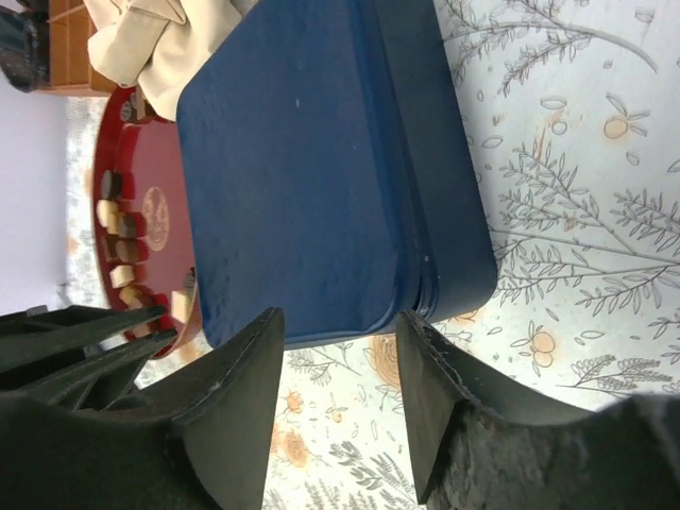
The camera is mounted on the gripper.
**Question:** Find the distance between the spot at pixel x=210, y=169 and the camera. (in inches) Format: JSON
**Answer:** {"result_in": 11.9}

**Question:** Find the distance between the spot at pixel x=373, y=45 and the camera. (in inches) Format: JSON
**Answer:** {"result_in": 7.6}

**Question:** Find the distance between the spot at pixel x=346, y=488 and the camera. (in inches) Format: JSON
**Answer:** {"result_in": 12.4}

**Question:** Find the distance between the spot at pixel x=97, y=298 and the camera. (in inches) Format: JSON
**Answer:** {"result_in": 27.5}

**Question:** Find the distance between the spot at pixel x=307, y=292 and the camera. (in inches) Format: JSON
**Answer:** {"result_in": 8.9}

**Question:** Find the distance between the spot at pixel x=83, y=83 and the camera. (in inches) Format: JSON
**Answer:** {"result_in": 21.9}

